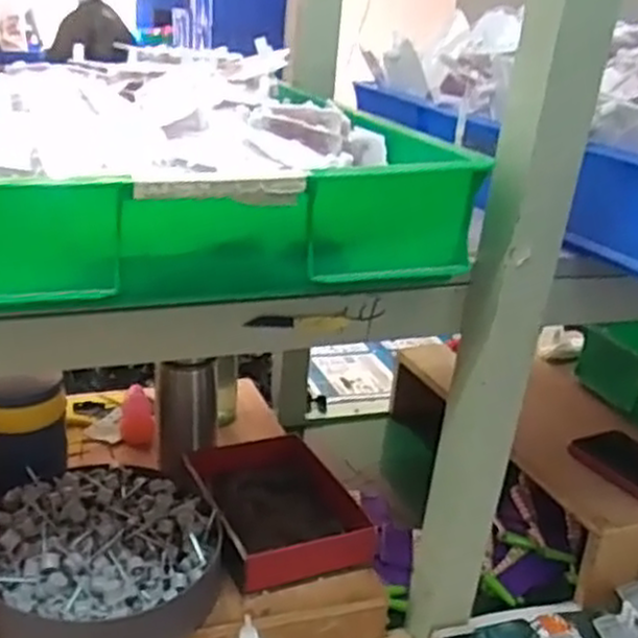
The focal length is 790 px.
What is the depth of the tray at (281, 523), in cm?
77.2
